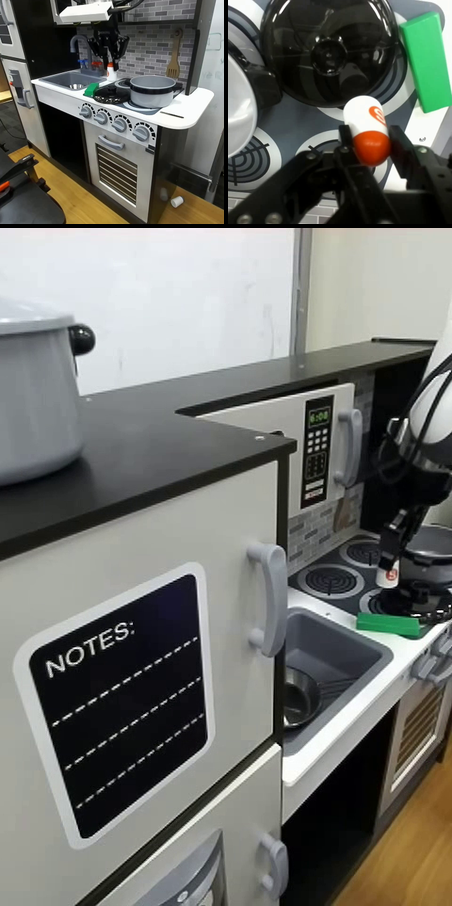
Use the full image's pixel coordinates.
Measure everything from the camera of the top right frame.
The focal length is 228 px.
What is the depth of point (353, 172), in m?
0.10
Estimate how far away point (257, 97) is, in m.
0.18
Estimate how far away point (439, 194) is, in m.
0.09
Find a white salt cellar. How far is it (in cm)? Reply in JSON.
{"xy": [363, 112], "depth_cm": 17.6}
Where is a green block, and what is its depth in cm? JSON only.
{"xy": [428, 65], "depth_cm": 20.3}
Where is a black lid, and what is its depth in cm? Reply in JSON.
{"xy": [304, 34], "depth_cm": 19.4}
